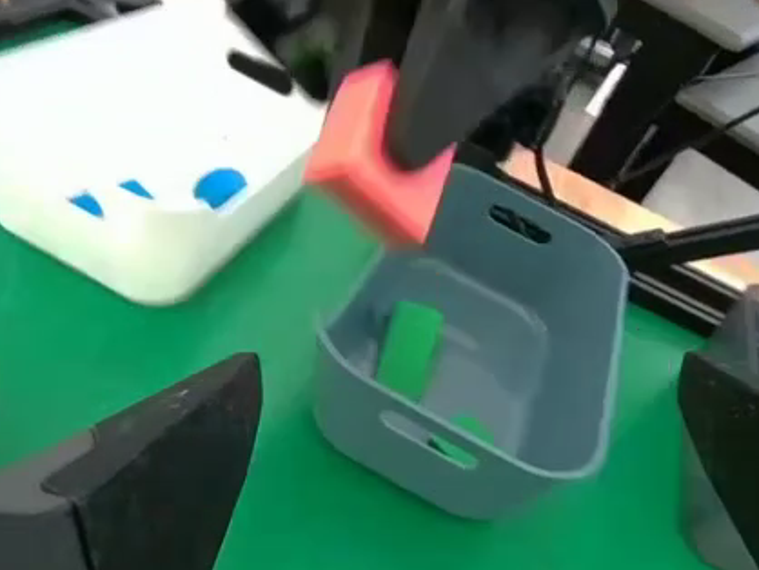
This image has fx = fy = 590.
Input: Estimate the left/right move needed to align the gripper with the white bin near (137, 153). Report lengths in cm.
Output: 19.6cm to the left
Input: How far in front of the tool tip does the white bin near (137, 153) sit along the gripper's pointing direction, ignoring sideways offset in cm?
Output: 30.4cm
